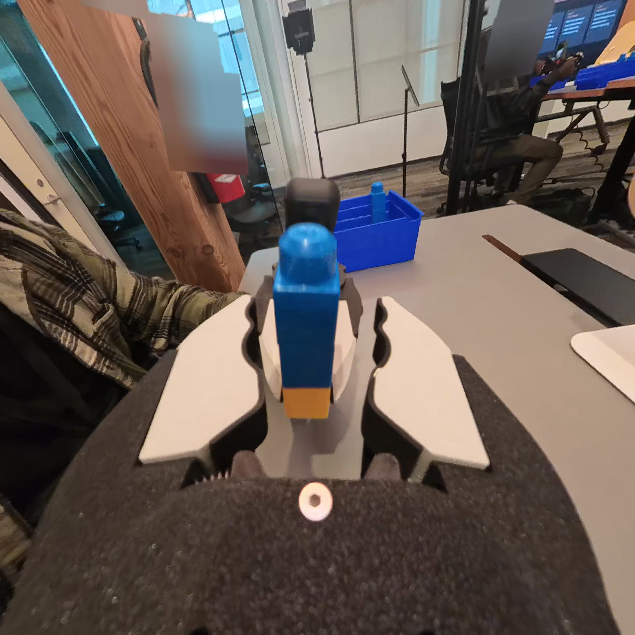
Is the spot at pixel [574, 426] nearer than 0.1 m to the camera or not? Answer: no
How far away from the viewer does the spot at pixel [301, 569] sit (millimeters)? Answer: approx. 41 mm
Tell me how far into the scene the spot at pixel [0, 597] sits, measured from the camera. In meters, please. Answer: approx. 0.235 m
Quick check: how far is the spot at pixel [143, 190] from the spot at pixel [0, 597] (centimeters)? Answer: approx. 76.9 cm
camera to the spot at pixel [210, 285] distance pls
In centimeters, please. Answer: approx. 87.6 cm
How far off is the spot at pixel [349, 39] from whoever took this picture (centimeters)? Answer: approx. 383.6 cm
